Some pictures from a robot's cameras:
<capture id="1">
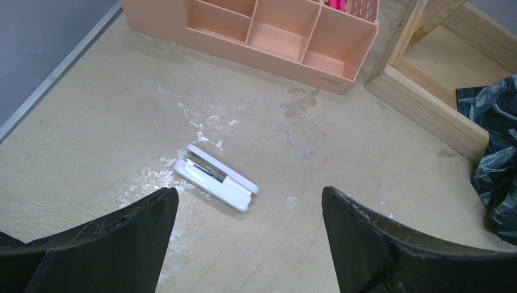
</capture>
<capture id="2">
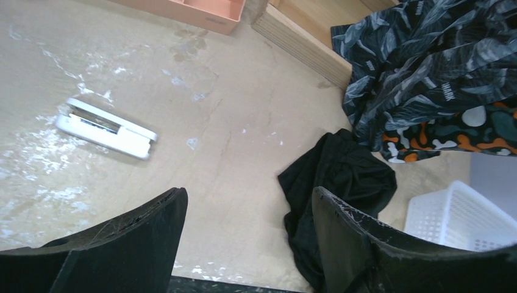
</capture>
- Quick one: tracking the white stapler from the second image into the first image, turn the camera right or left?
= right
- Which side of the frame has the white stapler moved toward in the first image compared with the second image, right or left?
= right
